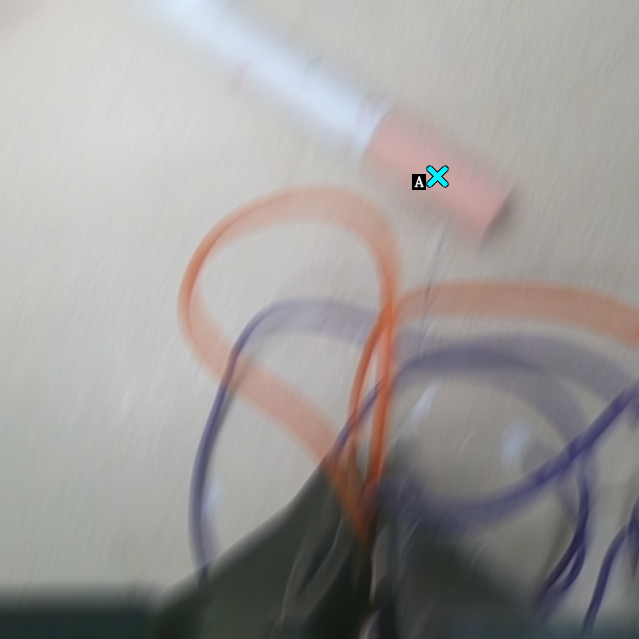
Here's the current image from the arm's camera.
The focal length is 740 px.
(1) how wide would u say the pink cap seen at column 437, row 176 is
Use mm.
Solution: 13 millimetres
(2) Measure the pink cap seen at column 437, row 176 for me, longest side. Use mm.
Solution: 31 millimetres
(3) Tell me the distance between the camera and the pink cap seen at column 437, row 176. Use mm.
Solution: 156 millimetres
